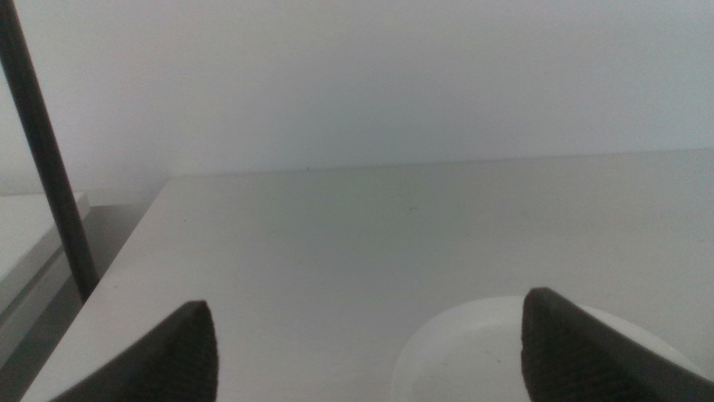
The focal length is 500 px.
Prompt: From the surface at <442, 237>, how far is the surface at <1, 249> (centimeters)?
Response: 43.5

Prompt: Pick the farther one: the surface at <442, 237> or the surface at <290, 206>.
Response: surface at <290, 206>

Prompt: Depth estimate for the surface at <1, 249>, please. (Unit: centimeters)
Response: 50.0

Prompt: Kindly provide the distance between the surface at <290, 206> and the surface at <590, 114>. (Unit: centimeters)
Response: 39.6

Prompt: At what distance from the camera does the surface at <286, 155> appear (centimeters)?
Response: 65.8

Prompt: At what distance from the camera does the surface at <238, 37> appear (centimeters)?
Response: 58.6

